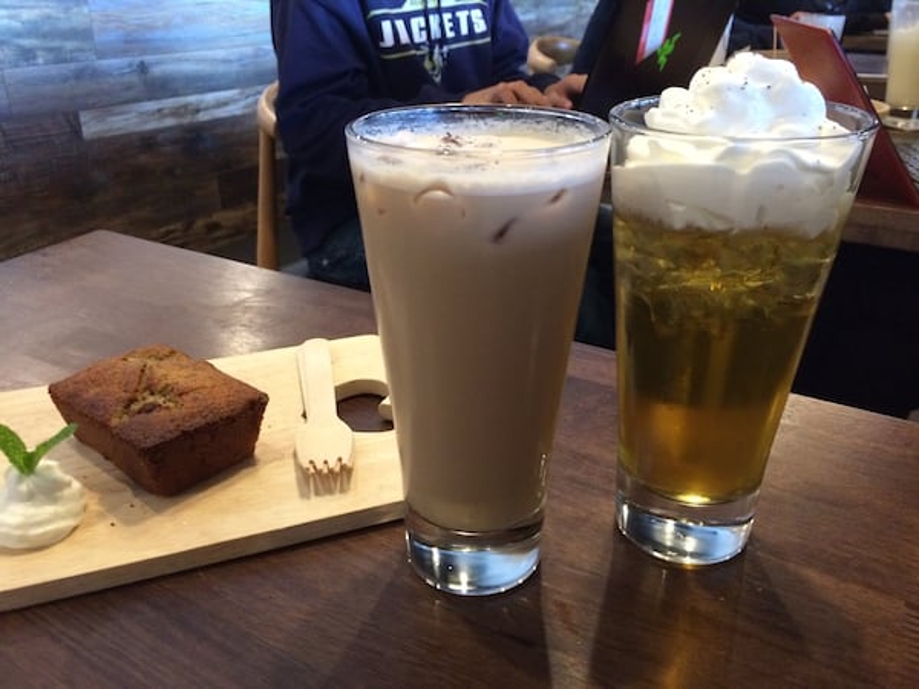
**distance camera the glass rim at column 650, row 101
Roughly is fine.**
Roughly 471 mm.

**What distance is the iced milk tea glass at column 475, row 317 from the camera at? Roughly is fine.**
The depth is 419 mm.

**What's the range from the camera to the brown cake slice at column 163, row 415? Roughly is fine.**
That's 510 mm.

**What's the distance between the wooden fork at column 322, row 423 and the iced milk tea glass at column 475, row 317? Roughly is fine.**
roughly 141 mm

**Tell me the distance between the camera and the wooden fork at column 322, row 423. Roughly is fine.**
Maybe 538 mm.

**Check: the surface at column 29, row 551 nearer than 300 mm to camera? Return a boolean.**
false

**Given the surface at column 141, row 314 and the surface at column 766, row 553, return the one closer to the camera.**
It looks like the surface at column 766, row 553 is nearer.

